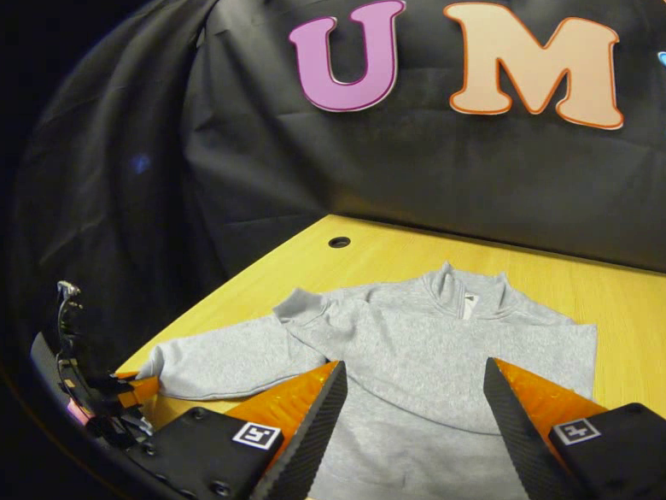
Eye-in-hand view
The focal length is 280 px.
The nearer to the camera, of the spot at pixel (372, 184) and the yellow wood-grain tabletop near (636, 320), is the yellow wood-grain tabletop near (636, 320).
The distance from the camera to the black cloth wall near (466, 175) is 0.525 meters.
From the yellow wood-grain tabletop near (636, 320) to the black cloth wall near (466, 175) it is 0.522 meters.
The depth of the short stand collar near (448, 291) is 0.458 meters.
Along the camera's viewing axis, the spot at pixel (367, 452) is 0.229 meters out.
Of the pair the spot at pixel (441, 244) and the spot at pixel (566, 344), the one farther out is the spot at pixel (441, 244).
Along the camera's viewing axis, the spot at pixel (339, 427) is 0.272 meters out.
